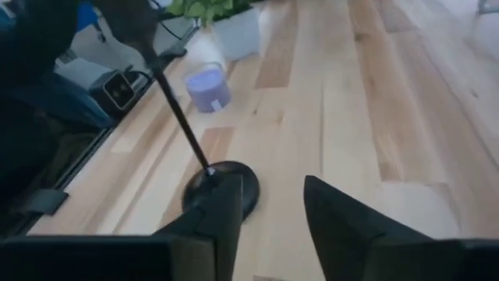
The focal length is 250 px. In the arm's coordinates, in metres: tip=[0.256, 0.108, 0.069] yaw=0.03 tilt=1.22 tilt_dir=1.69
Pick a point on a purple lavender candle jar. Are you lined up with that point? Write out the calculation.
Purple lavender candle jar: at (205, 80)
Spot straight below the gripper: (297, 268)
Gap right in the image ≈ -0.080 m
Gap up in the image ≈ 0.216 m
Image right, in the arm's axes = (cos(yaw), sin(yaw)) = (cos(0.03), sin(0.03)) = (1.000, 0.030)
Image up, in the arm's axes = (-sin(yaw), cos(yaw)) = (-0.030, 1.000)
Move = gap right × image right + gap up × image up = -0.080 × (1.000, 0.030) + 0.216 × (-0.030, 1.000) = (-0.086, 0.214) m
Goal = tip + move = (0.256, 0.108) + (-0.086, 0.214) = (0.170, 0.322) m
Length of the move = √((-0.086)² + 0.214²) = 0.231 m
Lined up (within 0.02 m)? 0.231 ≥ 0.02, so no
